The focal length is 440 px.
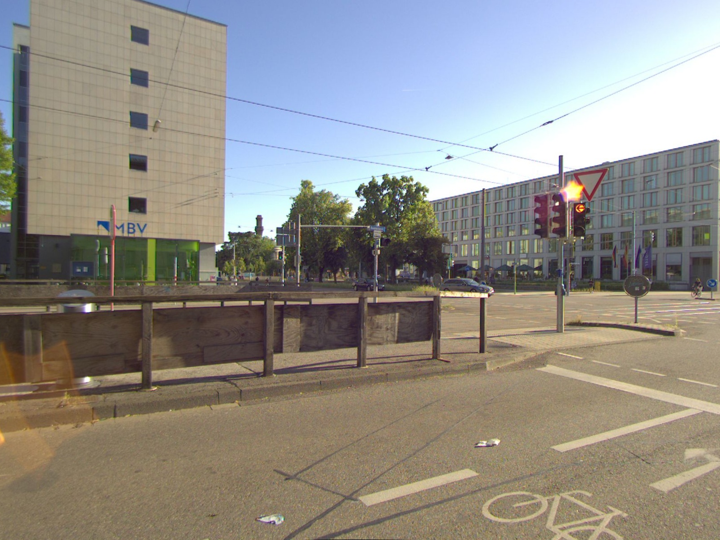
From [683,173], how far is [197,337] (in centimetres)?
8911

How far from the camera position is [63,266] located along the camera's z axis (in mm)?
33460

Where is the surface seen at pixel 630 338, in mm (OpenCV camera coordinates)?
(6214, 1510, 10171)

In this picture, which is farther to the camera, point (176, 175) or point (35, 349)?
point (176, 175)

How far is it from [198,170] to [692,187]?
76.5 m

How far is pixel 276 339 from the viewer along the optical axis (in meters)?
5.87

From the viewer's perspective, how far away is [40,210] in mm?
32531

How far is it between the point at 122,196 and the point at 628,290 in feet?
116

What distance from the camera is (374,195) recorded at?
67.1m

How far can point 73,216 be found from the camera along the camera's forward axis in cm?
3354

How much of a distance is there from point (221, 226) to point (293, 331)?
35293mm

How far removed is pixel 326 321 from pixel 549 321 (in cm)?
974

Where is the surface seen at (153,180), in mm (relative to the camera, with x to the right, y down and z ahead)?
(-16931, -7022, 36343)

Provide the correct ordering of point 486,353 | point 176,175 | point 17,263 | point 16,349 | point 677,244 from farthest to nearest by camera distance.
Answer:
point 677,244 → point 17,263 → point 176,175 → point 486,353 → point 16,349

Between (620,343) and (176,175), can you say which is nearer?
(620,343)

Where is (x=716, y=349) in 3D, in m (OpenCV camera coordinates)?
(7.25, 1.56, 9.02)

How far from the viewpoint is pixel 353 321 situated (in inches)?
255

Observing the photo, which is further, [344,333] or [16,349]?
[344,333]

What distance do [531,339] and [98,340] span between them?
326 inches

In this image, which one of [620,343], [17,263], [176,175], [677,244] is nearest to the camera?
[620,343]

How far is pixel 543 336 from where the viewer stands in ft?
33.2

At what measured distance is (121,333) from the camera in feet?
16.2

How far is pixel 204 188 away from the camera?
126ft
